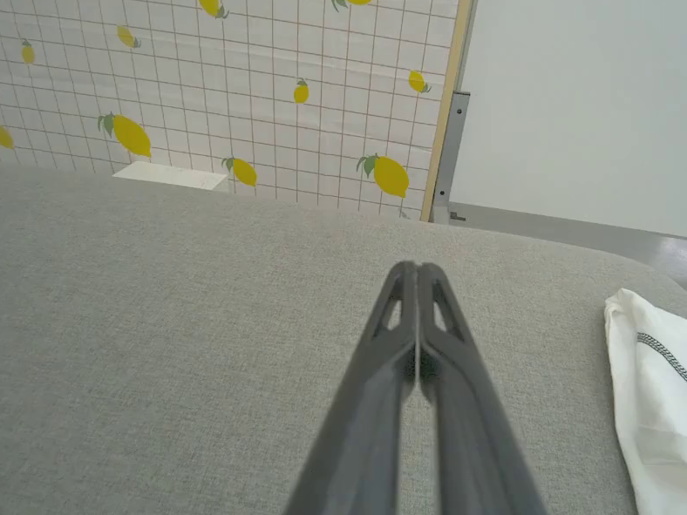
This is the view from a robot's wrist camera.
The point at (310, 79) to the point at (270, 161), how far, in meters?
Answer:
roughly 0.213 meters
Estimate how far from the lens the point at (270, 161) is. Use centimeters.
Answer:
roughly 99.8 centimeters
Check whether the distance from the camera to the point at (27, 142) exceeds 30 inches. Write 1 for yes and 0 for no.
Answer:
1
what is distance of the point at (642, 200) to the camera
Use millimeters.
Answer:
roughly 1028 millimeters
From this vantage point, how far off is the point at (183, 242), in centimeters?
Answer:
roughly 38.5 centimeters
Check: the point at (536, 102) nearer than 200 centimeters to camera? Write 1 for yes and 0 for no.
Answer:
1
